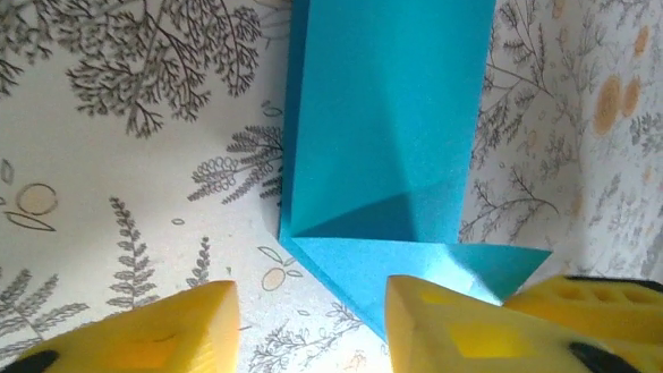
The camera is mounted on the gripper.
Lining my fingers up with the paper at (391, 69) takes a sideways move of 2.6 cm to the right.
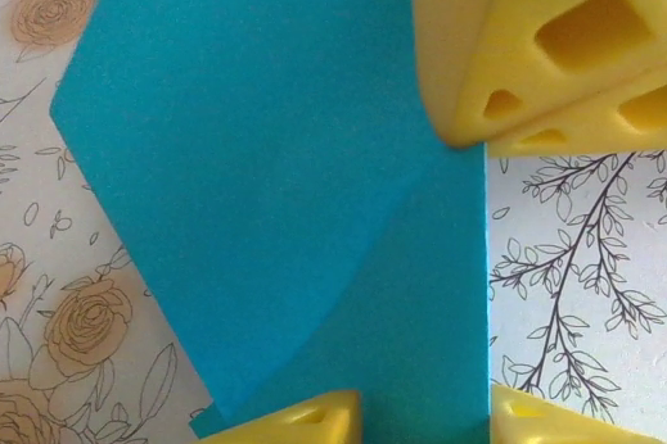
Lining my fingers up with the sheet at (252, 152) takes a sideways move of 3.9 cm to the left.
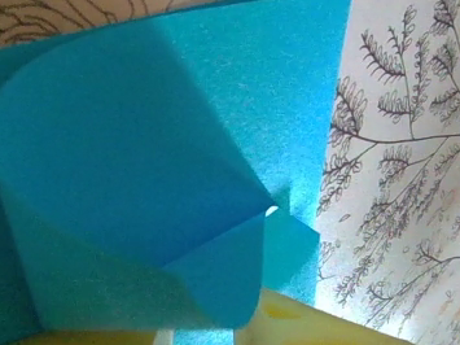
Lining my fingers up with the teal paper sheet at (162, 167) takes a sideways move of 0.6 cm to the left.
